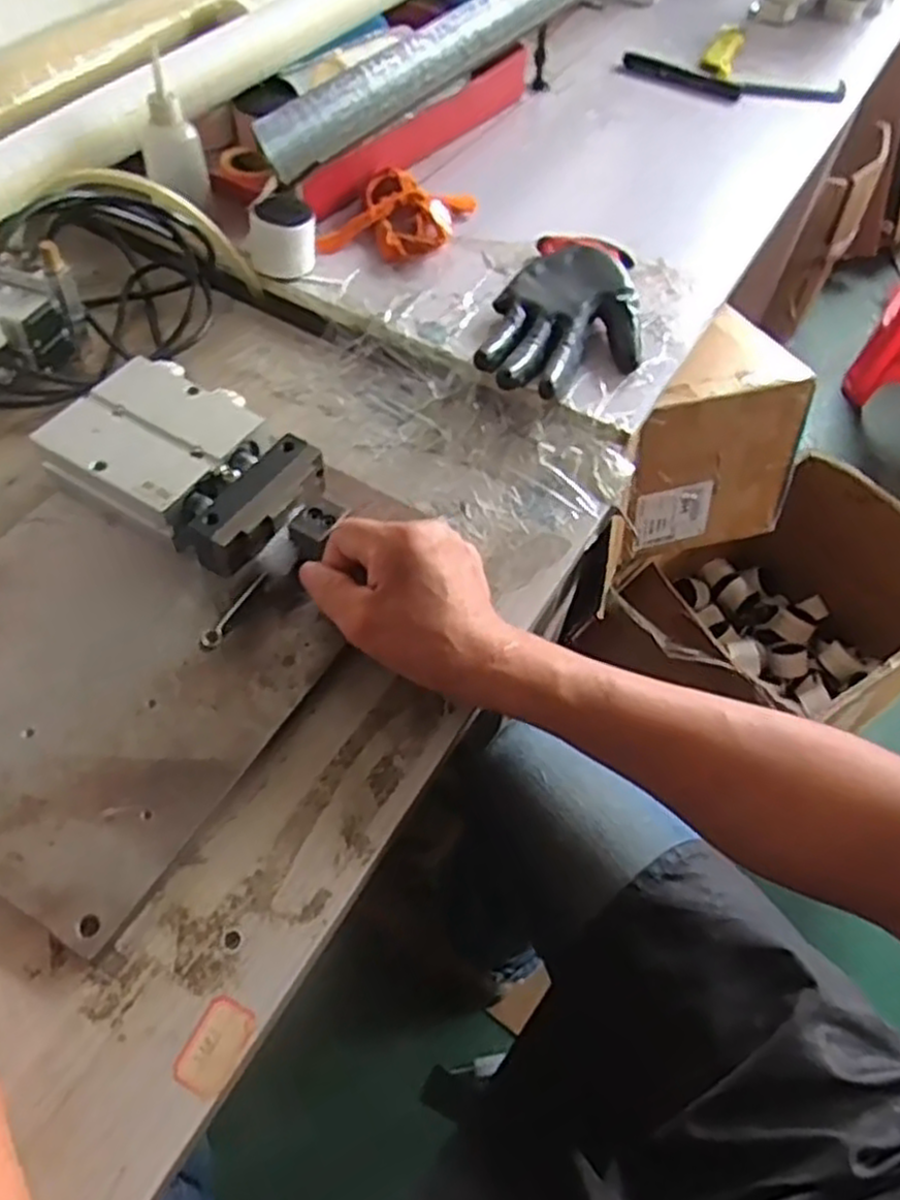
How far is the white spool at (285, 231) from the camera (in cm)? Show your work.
Edge pixels: (283, 191), (283, 282)
True size ≈ 7.3 cm
Apparent size = 282 − 191 = 91 px
Focal length ≈ 790 px
Depth = focal length × true size ÷ apparent size = 790 × 7.3 ÷ 91 = 63.4 cm
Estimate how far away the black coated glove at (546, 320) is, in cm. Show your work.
Edge pixels: (474, 355), (640, 354)
True size ≈ 13.1 cm
Apparent size = √((640 − 474)² + (355 − 354)²) = 166 px
Depth = focal length × true size ÷ apparent size = 790 × 13.1 ÷ 166 = 62.3 cm
